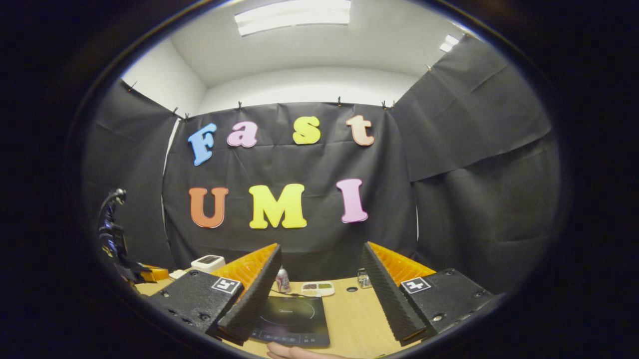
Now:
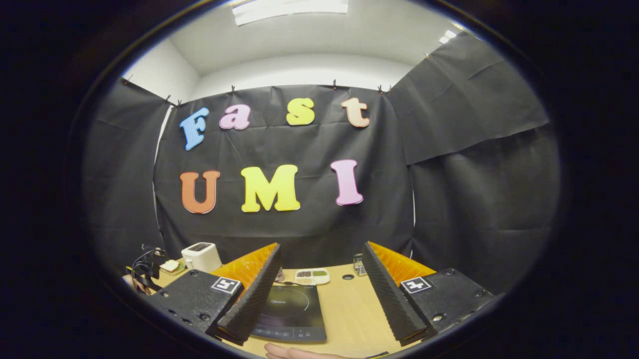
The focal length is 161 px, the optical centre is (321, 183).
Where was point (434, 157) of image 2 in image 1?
[437, 174]
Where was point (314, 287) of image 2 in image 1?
[320, 298]
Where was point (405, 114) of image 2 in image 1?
[408, 131]
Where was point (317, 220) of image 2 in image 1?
[323, 236]
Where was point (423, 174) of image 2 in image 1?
[426, 191]
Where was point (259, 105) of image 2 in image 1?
[266, 123]
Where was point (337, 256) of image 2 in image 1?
[342, 270]
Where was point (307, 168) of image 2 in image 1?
[313, 187]
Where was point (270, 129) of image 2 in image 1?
[277, 148]
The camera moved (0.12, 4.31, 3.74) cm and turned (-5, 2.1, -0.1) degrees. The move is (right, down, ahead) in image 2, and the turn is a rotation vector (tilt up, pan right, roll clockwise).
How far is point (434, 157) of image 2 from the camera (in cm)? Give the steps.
Same point in image 1: (437, 174)
Lens distortion: too large to triangulate
Depth by eye: about 73.6 cm
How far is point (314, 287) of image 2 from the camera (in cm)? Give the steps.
Same point in image 1: (320, 298)
Lens distortion: too large to triangulate
Depth by eye: about 50.2 cm
